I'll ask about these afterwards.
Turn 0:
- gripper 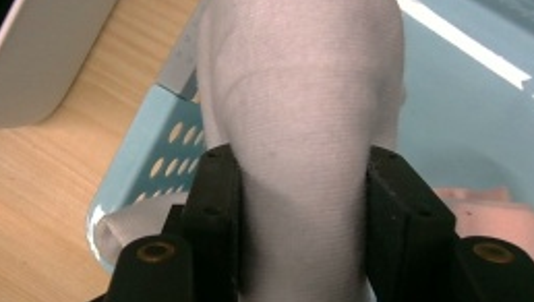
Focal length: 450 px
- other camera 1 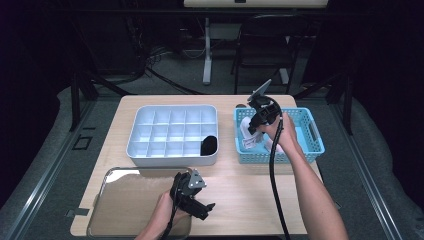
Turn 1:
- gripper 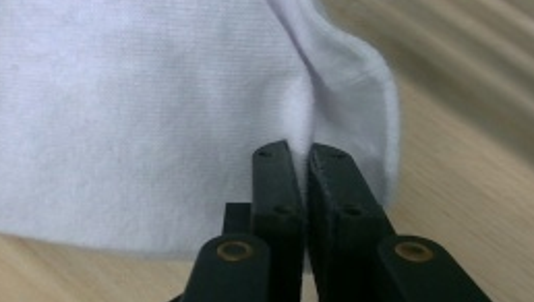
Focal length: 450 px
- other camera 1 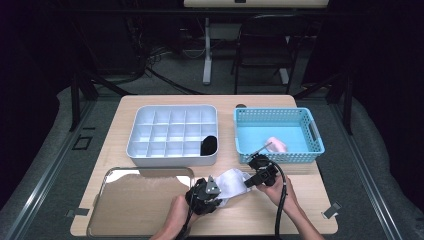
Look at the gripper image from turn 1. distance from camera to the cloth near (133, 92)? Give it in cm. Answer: Around 9.8 centimeters
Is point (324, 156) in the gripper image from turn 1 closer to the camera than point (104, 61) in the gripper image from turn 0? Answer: Yes
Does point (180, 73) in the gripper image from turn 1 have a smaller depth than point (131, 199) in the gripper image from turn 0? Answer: Yes
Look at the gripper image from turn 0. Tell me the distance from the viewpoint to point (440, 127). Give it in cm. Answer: Around 22.7 centimeters
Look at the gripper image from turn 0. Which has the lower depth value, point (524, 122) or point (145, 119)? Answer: Point (145, 119)
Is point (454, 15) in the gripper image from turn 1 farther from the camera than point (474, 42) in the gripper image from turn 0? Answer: No
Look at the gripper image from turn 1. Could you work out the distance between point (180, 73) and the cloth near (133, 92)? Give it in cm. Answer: Around 1.1 centimeters
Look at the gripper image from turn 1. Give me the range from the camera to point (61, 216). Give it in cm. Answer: Around 9.9 centimeters
